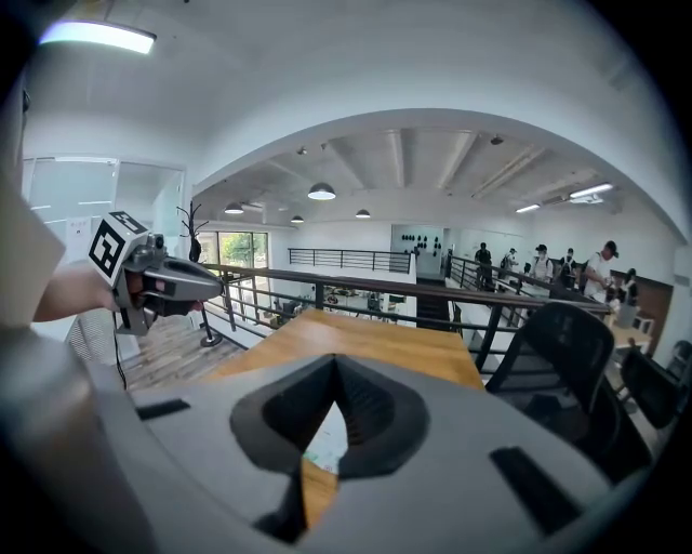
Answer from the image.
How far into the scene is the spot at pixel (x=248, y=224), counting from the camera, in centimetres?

486.8 centimetres.

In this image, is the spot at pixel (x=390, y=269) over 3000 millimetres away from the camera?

Yep.

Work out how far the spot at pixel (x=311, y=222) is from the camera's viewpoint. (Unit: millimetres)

6459 millimetres.

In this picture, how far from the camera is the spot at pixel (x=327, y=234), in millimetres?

6594 millimetres.

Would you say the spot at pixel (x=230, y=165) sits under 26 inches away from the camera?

Nope.

